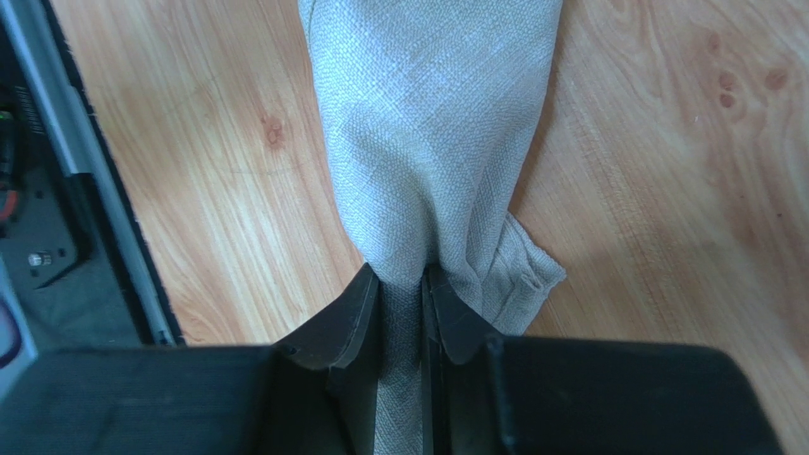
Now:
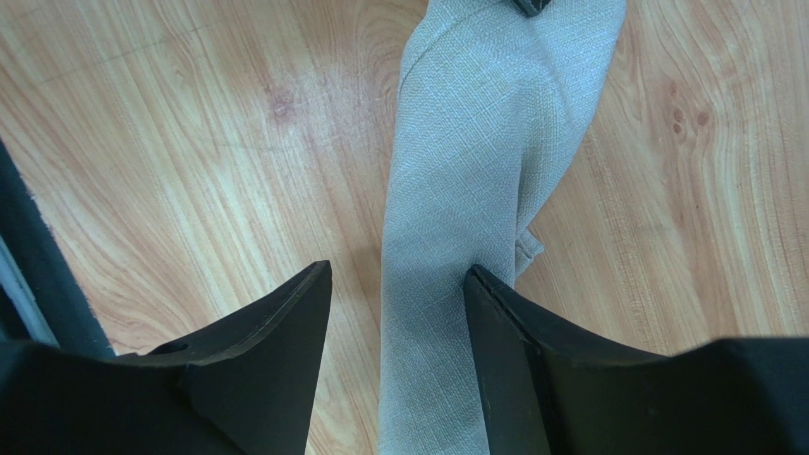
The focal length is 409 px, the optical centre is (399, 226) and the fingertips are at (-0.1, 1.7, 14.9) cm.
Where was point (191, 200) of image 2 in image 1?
[221, 220]
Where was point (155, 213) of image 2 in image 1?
[201, 231]
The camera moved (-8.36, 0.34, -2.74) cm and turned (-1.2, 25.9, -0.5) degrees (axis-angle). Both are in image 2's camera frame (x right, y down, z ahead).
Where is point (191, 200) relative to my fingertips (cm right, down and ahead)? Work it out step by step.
In image 1: (221, 220)
Lens distortion: small
With the camera's turn undone = (221, 220) rotated by (1.2, -25.9, 0.5) degrees = (-79, 204)
Disparity in x = -79 - 191 = -270 px
Pixels from centre = -79 - 399 = -478 px
Depth = (focal length * move right - pixels from centre * move ahead) / disparity = (409 * (-8.36) - (-478) * (-2.74)) / (-270) = (-3419.24 - 1309.72) / (-270) = -4728.96 / (-270) = 17.5 cm
Right of the camera = (x - centre x) * depth / focal length = (191 - 399) * 17.5 / 409 = -8.9 cm
Down from the camera = (y - centre y) * depth / focal length = (200 - 226) * 17.5 / 409 = -1.1 cm
Offset = (right, down, depth) - fingertips = (-8.9, -1.1, 17.5) - (-0.1, 1.7, 14.9) = (-8.8, -2.8, 2.6) cm
Would closing now pinch that exact spot? no
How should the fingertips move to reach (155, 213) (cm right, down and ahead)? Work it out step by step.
In image 1: (201, 231)
Lens distortion: small
With the camera's turn undone = (201, 231) rotated by (1.2, -25.9, 0.5) degrees = (-119, 219)
Disparity in x = -119 - 155 = -274 px
Pixels from centre = -119 - 399 = -518 px
Depth = (focal length * move right - pixels from centre * move ahead) / disparity = (409 * (-8.36) - (-518) * (-2.74)) / (-274) = (-3419.24 - 1419.32) / (-274) = -4838.56 / (-274) = 17.7 cm
Right of the camera = (x - centre x) * depth / focal length = (155 - 399) * 17.7 / 409 = -10.6 cm
Down from the camera = (y - centre y) * depth / focal length = (213 - 226) * 17.7 / 409 = -0.6 cm
Offset = (right, down, depth) - fingertips = (-10.6, -0.6, 17.7) - (-0.1, 1.7, 14.9) = (-10.5, -2.3, 2.8) cm
Would closing now pinch that exact spot? no
